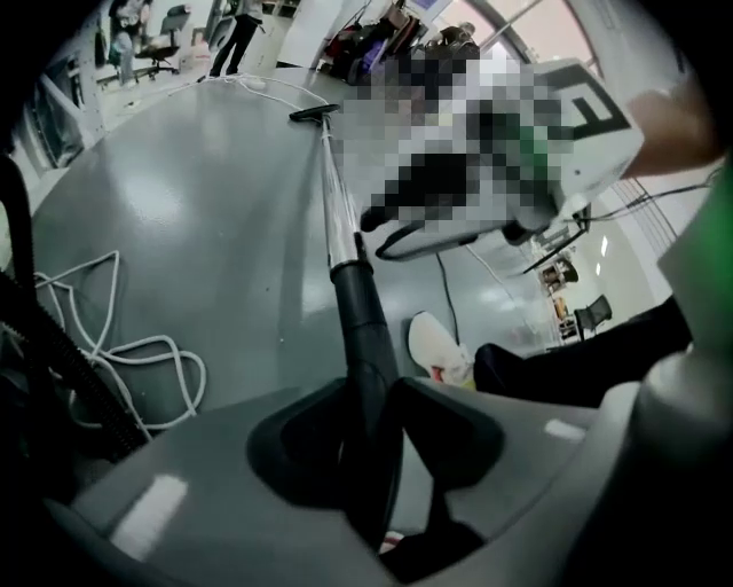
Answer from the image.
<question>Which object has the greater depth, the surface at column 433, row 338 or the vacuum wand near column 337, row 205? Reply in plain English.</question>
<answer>Given the surface at column 433, row 338 and the vacuum wand near column 337, row 205, the farther one from the lens is the surface at column 433, row 338.</answer>
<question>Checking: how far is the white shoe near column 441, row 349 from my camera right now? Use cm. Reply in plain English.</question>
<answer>The camera is separated from the white shoe near column 441, row 349 by 32.1 centimetres.</answer>
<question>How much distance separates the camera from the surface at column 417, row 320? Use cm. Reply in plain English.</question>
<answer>Looking through the camera, the surface at column 417, row 320 is about 36.3 centimetres away.</answer>
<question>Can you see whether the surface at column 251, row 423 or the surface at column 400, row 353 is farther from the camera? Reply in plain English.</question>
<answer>In this photo, of the surface at column 251, row 423 and the surface at column 400, row 353, the more distant one is the surface at column 400, row 353.</answer>
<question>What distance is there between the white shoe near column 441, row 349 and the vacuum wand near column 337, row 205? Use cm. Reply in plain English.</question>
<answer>The white shoe near column 441, row 349 and the vacuum wand near column 337, row 205 sit about 31.0 centimetres from each other.</answer>
